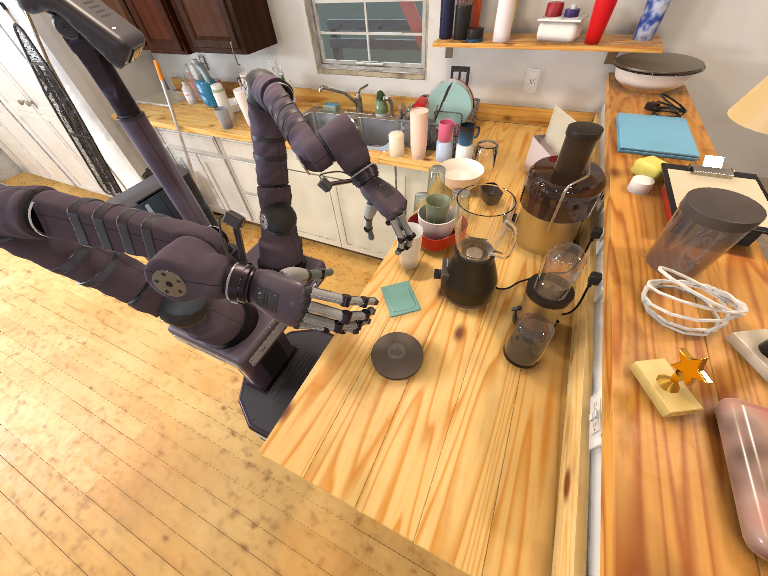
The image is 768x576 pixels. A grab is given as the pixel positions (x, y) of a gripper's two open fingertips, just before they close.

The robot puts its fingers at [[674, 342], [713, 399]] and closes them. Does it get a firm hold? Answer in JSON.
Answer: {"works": true}

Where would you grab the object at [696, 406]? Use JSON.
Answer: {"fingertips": [[677, 348], [700, 392]]}

